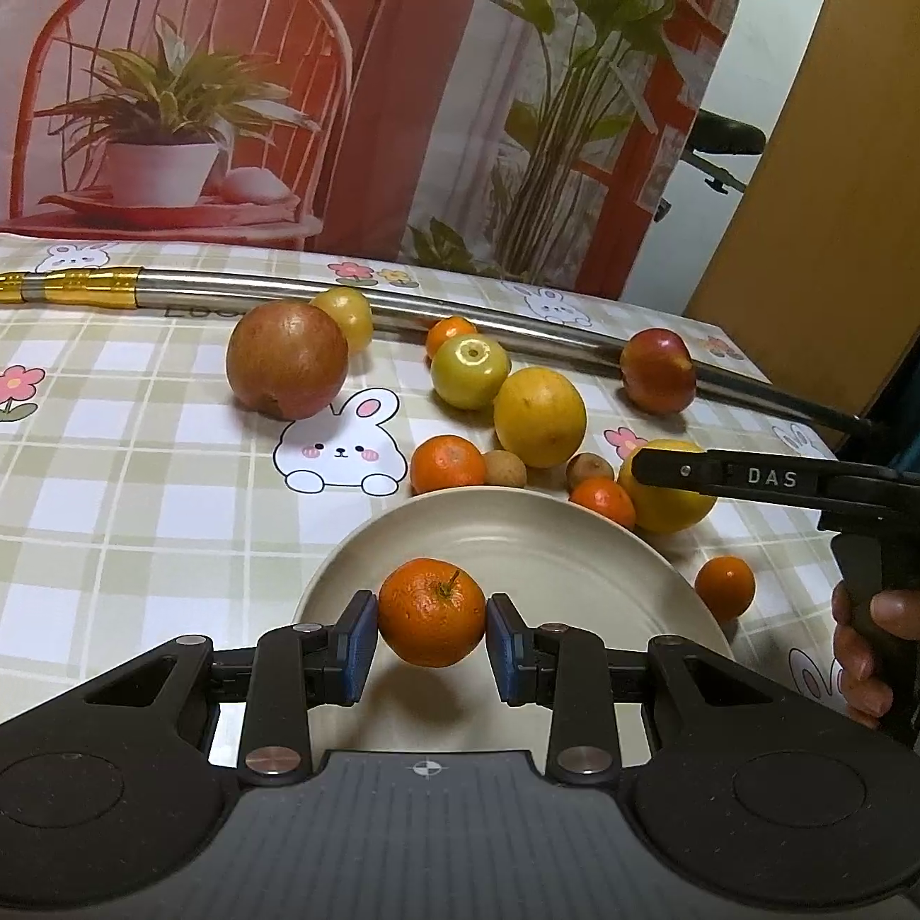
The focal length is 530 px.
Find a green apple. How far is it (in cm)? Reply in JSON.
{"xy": [468, 372], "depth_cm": 30.7}
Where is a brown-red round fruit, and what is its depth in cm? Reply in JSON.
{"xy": [286, 361], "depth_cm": 24.9}
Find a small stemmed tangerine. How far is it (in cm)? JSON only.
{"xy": [427, 610], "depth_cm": 14.5}
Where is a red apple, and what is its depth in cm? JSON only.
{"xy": [657, 369], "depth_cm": 36.2}
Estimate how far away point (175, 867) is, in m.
0.038
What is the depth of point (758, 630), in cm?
26.0
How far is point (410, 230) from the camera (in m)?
0.661
